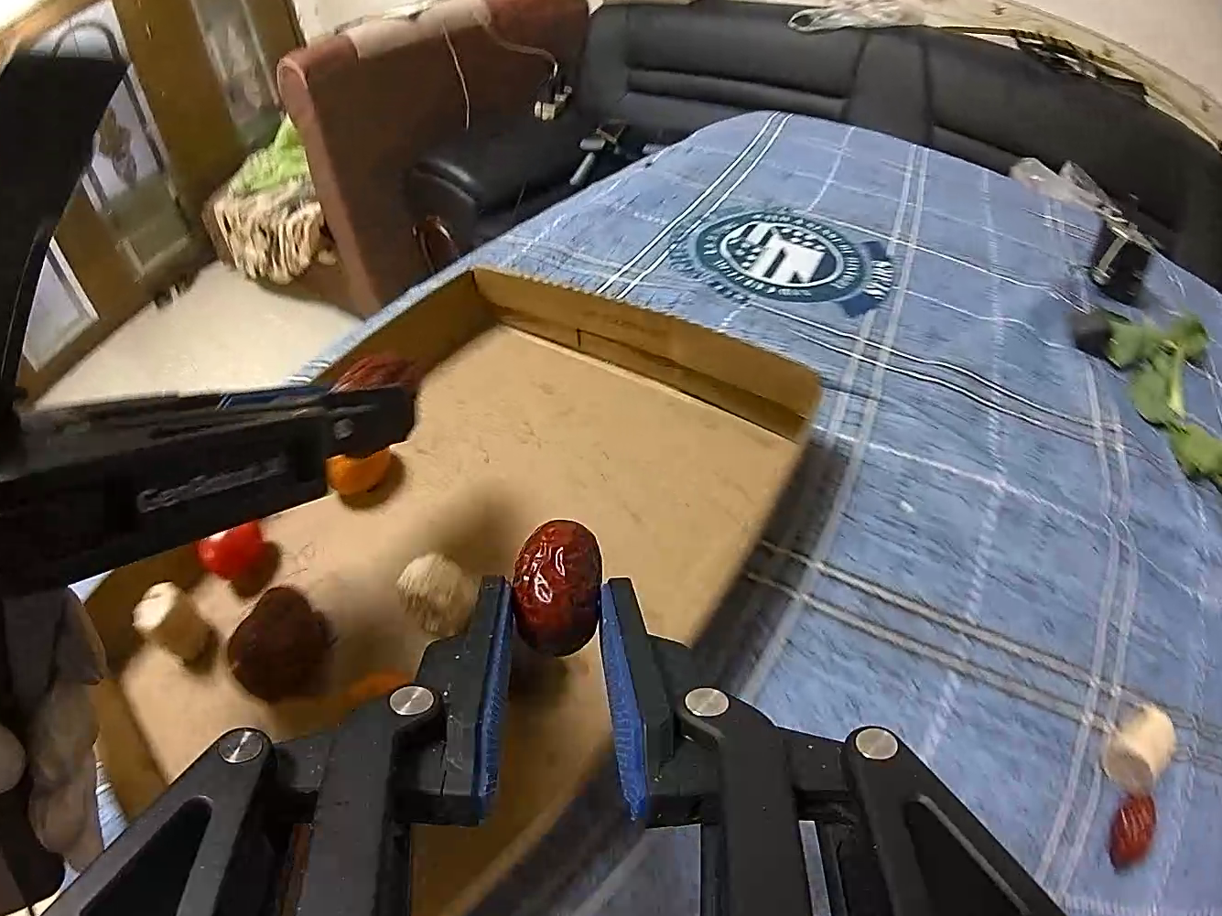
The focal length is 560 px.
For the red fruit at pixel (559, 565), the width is 18 mm.
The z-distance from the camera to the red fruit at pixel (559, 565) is 120 mm.
